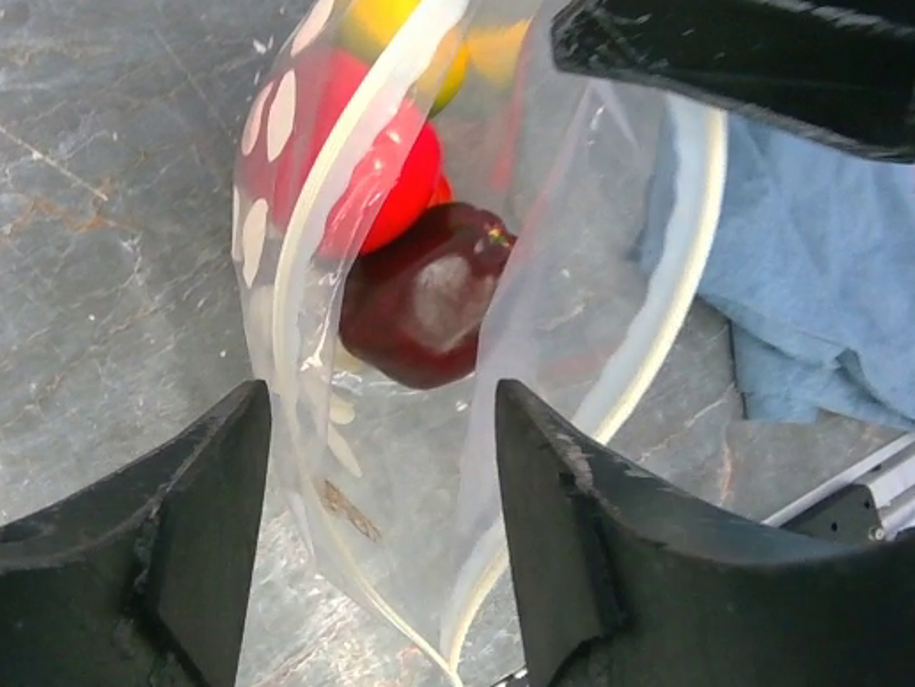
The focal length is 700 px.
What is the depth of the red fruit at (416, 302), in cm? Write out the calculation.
True span ≈ 7.8 cm
Endpoints: (392, 379), (449, 205)
Apparent span = √((449 - 392)² + (379 - 205)²) = 183 px
Distance from the camera = focal length × true span / apparent span = 700 × 7.8 / 183 = 29.8 cm
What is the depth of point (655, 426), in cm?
44.5
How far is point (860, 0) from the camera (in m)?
0.119
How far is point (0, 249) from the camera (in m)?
0.309
